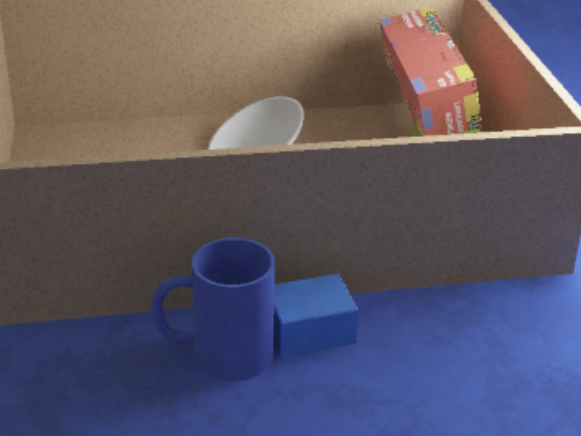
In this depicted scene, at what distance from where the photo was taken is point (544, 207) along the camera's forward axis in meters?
1.000

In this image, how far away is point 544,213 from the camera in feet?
3.294

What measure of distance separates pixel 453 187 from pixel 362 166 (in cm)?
9.7

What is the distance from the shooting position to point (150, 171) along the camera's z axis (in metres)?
0.904

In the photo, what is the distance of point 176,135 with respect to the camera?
1.271m

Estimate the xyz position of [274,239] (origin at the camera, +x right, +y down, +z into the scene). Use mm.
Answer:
(-15, 20, 968)

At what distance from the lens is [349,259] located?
0.996 metres

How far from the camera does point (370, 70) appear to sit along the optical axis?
1322mm

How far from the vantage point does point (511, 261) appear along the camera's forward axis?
3.384 ft

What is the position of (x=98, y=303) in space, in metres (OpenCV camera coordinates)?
(-0.182, 0.080, 0.976)

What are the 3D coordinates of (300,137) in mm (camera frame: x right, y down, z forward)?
(12, -102, 1275)

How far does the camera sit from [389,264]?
1.008 meters

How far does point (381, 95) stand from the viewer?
52.97 inches
